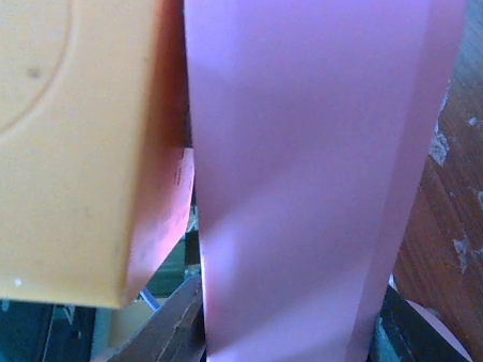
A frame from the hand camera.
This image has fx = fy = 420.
Q: What is the depth value of the yellow cube located at 49,89?
A: About 4.3 cm.
Q: How much up-down offset separates the yellow cube located at 49,89 from the TCP's approach line in the tool frame?
A: Up: 5.9 cm.
Q: What planar nudge makes the fingers point straight at the socket located at 59,131?
A: Left: 2.4 cm, up: 5.5 cm.
Q: How far to the side of the end effector does the yellow cube located at 49,89 lie?
A: Left: 2.5 cm.
